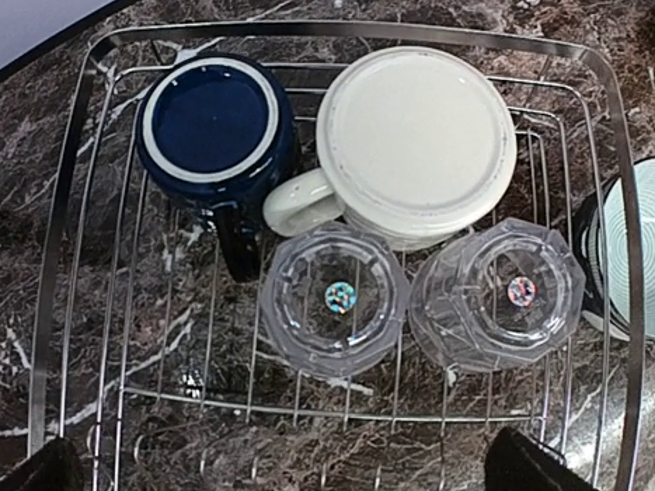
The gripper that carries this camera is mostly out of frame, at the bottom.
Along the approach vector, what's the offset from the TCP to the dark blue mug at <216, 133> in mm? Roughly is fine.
169 mm
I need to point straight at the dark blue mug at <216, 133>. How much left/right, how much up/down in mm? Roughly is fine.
Left: 32 mm, up: 26 mm
